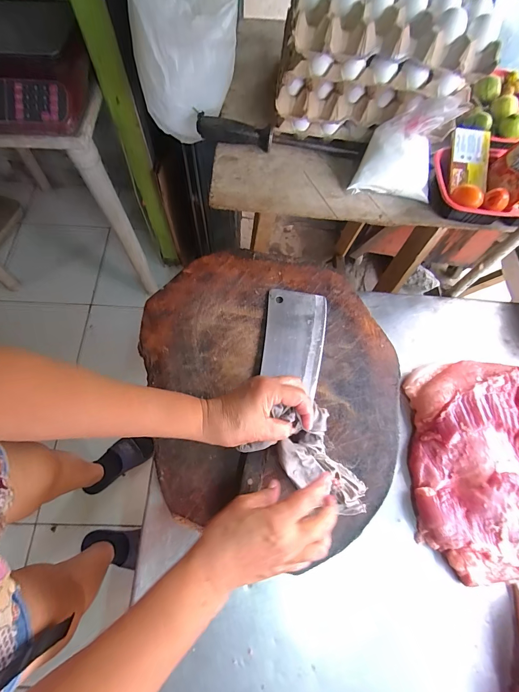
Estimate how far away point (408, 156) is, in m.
0.46
